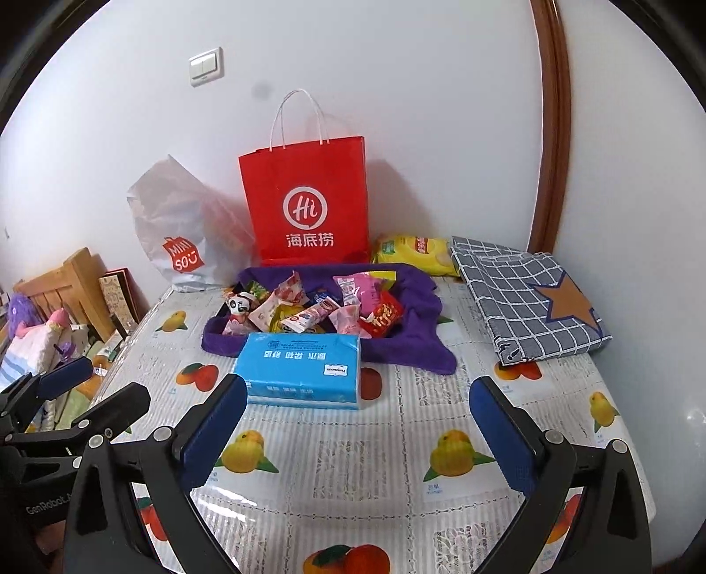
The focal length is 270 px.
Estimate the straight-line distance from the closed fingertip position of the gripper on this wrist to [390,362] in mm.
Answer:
256

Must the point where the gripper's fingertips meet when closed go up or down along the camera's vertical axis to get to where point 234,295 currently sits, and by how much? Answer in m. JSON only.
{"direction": "up", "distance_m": 0.045}

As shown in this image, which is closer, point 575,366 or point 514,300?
point 575,366

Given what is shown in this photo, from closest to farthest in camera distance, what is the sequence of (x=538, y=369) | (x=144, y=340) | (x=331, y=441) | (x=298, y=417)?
(x=331, y=441), (x=298, y=417), (x=538, y=369), (x=144, y=340)

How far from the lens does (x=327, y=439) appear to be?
29.0 cm

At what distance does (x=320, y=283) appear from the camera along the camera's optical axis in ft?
1.762

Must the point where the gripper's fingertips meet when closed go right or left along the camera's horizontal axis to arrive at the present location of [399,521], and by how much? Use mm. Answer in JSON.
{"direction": "right", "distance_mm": 39}

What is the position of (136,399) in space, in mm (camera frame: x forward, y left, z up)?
(100, 116, -52)

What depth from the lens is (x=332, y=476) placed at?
249mm

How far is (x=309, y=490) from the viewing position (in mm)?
234

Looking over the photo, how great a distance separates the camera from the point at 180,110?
1.395 feet

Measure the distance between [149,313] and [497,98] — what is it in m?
0.936

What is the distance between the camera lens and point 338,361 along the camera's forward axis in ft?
1.019

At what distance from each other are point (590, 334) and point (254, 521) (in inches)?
21.99

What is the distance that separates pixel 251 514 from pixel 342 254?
17.92 inches

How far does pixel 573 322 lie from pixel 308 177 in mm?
537

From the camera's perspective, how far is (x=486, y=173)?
0.536 meters

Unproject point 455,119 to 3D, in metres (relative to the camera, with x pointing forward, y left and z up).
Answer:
(0.468, -0.210, 0.394)

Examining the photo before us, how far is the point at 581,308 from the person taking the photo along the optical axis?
39.6 centimetres

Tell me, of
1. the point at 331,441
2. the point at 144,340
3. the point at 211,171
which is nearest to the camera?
the point at 331,441

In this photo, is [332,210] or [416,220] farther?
[416,220]

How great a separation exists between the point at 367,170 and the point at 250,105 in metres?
0.308

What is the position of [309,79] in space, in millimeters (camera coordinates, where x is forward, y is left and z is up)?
(420, 101, 460)

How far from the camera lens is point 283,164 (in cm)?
42.2

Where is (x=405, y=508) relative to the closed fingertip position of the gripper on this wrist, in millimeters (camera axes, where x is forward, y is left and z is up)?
(85, -47, -175)

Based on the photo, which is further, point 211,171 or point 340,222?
point 211,171

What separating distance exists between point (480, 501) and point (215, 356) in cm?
42.8
